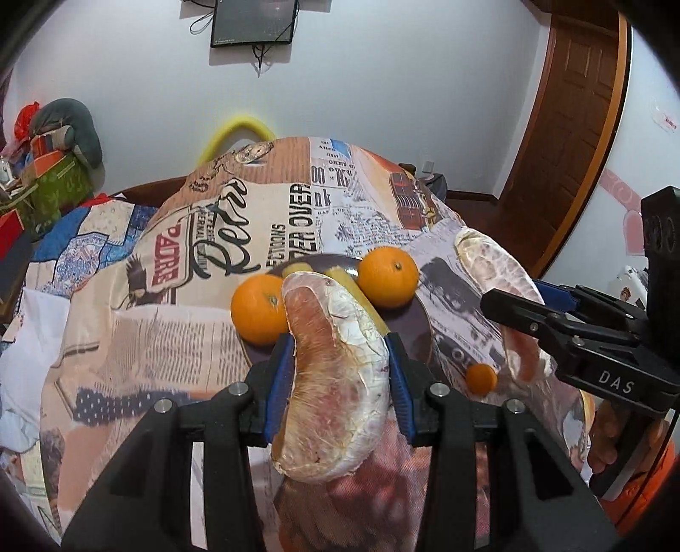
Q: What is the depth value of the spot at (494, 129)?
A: It's 157.3 centimetres away.
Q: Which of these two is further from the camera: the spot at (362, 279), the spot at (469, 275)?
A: Probably the spot at (362, 279).
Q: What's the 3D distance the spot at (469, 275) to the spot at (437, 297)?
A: That's roughly 16.7 centimetres.
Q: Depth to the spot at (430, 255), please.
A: I'd say 37.5 centimetres.
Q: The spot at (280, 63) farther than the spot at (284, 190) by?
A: The spot at (280, 63) is farther by 49.0 centimetres.
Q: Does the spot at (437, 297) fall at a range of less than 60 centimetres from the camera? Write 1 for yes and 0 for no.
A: 1
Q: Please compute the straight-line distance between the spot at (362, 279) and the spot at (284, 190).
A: Roughly 30.5 centimetres in a straight line.
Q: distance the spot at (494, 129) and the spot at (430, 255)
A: That's roughly 196.2 centimetres.
